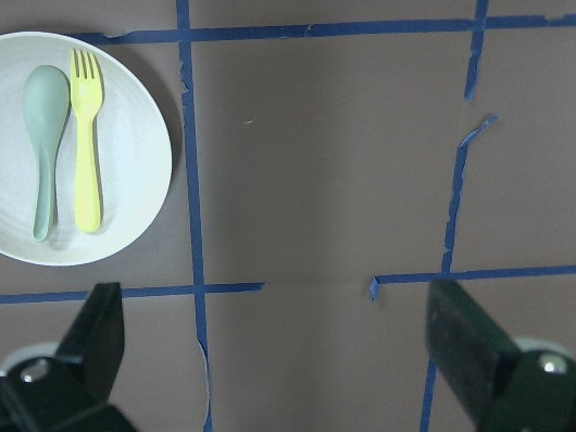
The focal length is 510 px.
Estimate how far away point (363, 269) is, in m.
0.48
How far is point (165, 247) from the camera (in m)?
0.47
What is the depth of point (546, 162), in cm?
45.4
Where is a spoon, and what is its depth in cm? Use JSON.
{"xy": [46, 102], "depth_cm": 41.1}
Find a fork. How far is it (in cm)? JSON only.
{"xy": [87, 83], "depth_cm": 40.2}
